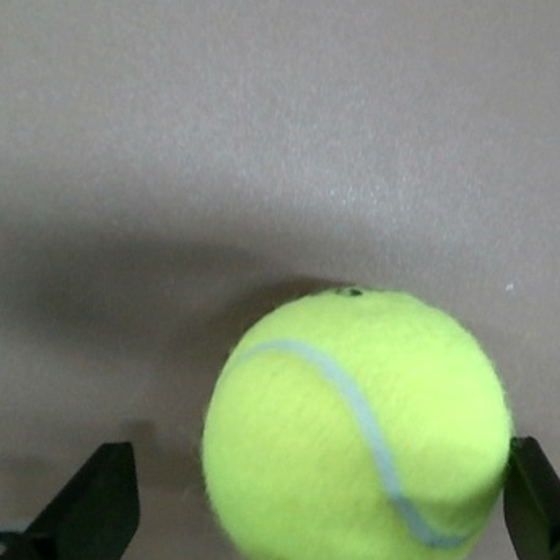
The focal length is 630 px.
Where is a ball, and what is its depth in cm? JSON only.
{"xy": [357, 420], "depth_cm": 12.0}
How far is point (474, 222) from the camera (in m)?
0.169
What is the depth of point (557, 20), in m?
0.171
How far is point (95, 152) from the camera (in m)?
0.154
